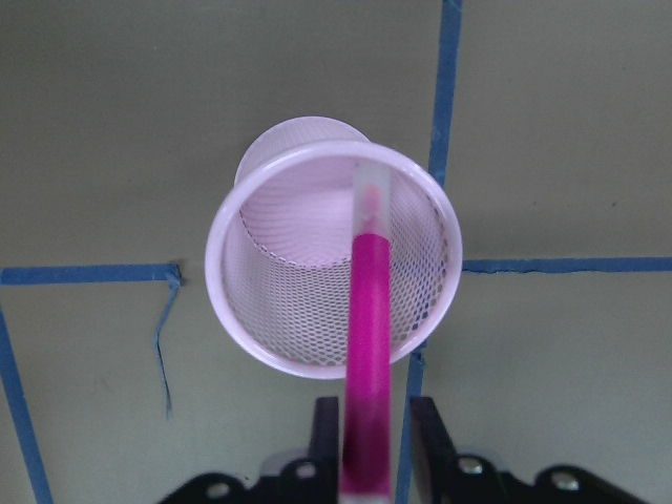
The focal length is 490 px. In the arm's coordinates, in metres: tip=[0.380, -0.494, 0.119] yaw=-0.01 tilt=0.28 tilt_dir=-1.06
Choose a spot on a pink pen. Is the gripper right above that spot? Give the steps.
Pink pen: at (364, 475)
Spot straight below the gripper: (374, 427)
Error right in the image ≈ -0.006 m
Error up in the image ≈ -0.002 m
Image right, in the arm's axes = (cos(yaw), sin(yaw)) = (cos(-0.01), sin(-0.01)) = (1.000, -0.010)
Image up, in the arm's axes = (-sin(yaw), cos(yaw)) = (0.010, 1.000)
Move = error right × image right + error up × image up = -0.006 × (1.000, -0.010) + (-0.002) × (0.010, 1.000) = (-0.006, -0.002) m
New position = tip + move = (0.380, -0.494) + (-0.006, -0.002) = (0.374, -0.496) m
Distance to move = √((-0.006)² + (-0.002)²) = 0.006 m
Lined up (within 0.02 m)? 0.006 < 0.02, so yes
